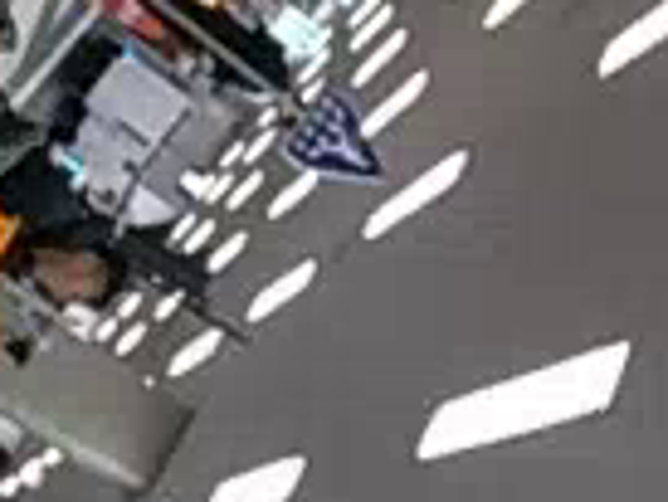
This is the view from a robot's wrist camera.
In camera coordinates, pixel x=221, y=173 has a depth of 10.4 metres.
Measured point to point, pixel x=641, y=436 and pixel x=650, y=60 are 2.4 metres apart.
The straight-line distance between pixel x=543, y=260 and pixel x=407, y=294 is 1.3 metres.
